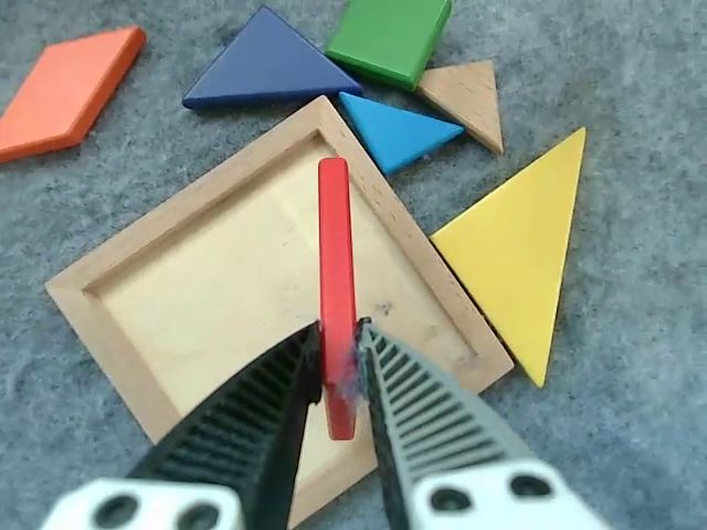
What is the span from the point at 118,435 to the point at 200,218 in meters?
0.08

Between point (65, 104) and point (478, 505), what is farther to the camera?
point (65, 104)

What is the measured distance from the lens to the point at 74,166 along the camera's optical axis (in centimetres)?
18.5

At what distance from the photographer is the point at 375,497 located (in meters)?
0.18

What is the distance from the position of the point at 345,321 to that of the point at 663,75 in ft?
0.54

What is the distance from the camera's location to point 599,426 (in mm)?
187

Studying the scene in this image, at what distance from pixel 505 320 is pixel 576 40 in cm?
11.3

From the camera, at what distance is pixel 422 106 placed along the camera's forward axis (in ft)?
0.63

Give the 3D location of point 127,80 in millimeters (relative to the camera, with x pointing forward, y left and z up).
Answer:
(188, 84, 70)

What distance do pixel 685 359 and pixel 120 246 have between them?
212mm

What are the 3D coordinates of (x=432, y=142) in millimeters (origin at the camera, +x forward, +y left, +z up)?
(182, -29, 45)

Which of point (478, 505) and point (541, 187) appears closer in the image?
point (478, 505)

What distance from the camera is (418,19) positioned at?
18.0cm

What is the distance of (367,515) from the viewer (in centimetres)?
18.3

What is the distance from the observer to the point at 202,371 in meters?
0.18

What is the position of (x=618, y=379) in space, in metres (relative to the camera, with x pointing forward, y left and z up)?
(0.188, -0.099, -0.042)

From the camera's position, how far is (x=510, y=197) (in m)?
0.18

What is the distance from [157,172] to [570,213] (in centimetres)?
15.2

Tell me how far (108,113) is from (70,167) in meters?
0.03

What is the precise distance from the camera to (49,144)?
178 millimetres
